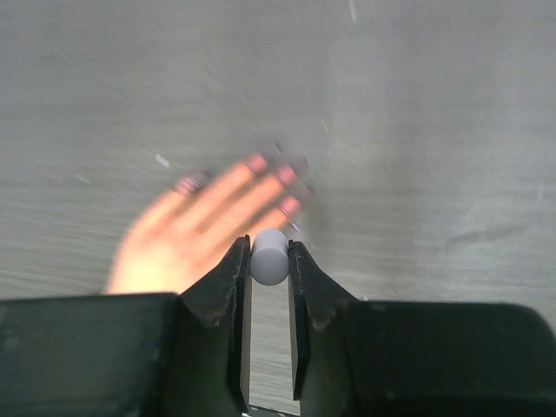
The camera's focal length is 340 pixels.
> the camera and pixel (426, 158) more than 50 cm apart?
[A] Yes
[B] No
B
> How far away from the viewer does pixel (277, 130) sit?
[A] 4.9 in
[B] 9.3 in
B
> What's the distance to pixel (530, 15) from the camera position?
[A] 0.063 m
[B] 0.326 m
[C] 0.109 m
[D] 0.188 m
D
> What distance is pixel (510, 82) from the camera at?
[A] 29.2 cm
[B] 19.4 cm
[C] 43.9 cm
B
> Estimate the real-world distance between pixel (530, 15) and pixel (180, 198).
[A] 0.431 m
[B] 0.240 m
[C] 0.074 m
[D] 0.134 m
B
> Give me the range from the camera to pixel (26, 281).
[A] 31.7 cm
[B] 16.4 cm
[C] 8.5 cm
A
